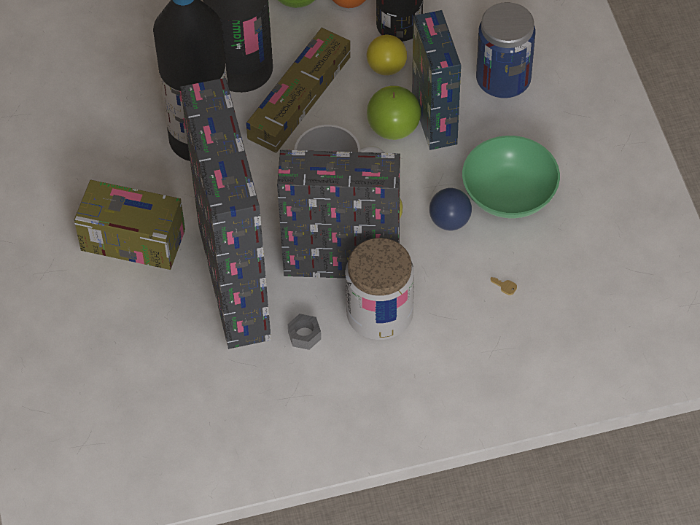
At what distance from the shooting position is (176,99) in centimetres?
277.3

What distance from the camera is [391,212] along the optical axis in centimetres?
264.2

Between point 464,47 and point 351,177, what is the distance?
0.455 meters

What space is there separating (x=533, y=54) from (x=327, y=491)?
2.275 ft

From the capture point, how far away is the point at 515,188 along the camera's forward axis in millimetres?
2846

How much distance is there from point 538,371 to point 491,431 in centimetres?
10.7

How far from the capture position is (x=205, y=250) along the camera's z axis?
9.061 ft

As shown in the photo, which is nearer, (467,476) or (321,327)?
(321,327)

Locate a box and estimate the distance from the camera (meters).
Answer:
(227, 212), 2.467 meters

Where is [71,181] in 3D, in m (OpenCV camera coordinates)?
(-0.379, -0.109, 2.867)

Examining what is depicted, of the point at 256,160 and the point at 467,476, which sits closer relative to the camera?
the point at 256,160

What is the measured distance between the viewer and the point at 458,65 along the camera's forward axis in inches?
108.09

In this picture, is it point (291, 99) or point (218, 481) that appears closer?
point (218, 481)

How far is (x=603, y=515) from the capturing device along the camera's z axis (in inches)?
141.73

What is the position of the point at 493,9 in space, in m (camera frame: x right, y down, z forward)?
(0.194, -0.343, 2.862)

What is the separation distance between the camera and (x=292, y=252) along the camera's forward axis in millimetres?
2729

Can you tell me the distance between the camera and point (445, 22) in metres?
2.784

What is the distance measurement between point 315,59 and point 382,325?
0.444 metres
